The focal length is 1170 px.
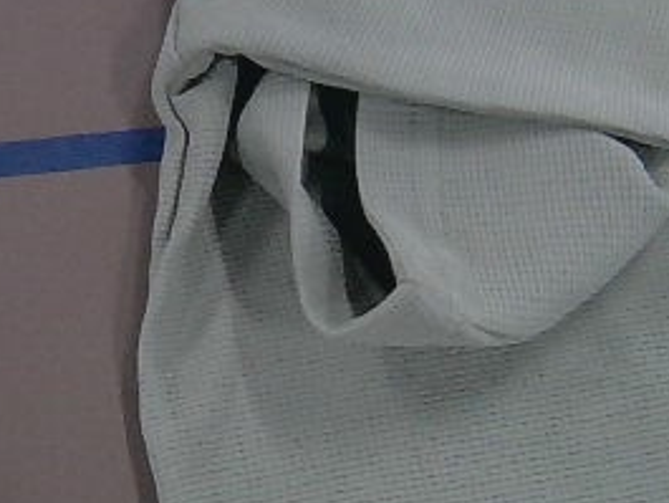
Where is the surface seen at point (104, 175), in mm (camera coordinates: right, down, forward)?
(-63, -21, 320)

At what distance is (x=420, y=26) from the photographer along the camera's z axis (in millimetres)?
341

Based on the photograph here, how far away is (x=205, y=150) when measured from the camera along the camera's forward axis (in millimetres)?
311

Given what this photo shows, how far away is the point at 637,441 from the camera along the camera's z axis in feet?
1.040

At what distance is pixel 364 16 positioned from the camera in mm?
335

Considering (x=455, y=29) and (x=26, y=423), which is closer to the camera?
(x=26, y=423)

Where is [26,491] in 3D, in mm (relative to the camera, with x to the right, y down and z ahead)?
(-78, 61, 290)

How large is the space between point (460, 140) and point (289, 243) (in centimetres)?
5.4

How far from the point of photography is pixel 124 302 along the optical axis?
310 millimetres

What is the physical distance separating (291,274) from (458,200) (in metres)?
0.048

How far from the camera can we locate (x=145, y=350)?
30.2 centimetres

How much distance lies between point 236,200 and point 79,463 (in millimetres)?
83

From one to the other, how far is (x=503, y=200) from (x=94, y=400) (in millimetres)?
120

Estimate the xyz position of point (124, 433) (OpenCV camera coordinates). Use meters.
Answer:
(-0.054, 0.047, 0.299)

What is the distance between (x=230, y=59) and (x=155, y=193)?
0.135ft

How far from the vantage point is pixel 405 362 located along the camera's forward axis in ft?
1.034

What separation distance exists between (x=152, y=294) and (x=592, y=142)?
124 mm

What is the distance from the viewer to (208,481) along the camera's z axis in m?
0.295

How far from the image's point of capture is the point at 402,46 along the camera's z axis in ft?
1.089
